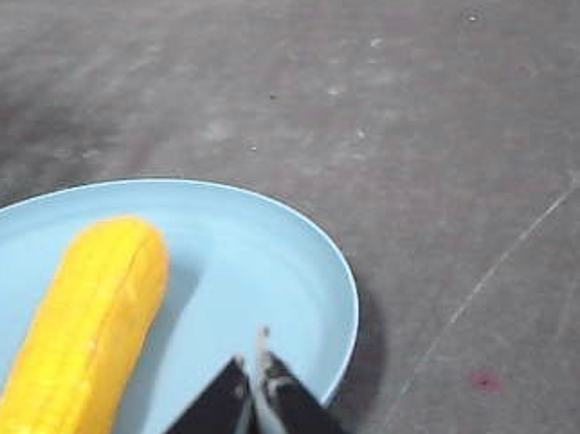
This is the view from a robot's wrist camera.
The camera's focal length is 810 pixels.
Measured from the camera, is the spot at pixel (6, 17) farther than the spot at pixel (478, 253)?
Answer:
Yep.
Let me know the depth of the spot at pixel (92, 119).
Answer:
51.4 centimeters.
Is the gap between the camera and the spot at pixel (290, 191) smaller than 63 centimeters?
Answer:
Yep.
Guess how far the spot at pixel (119, 200) is from the lens.
Answer:
38.7 centimeters.
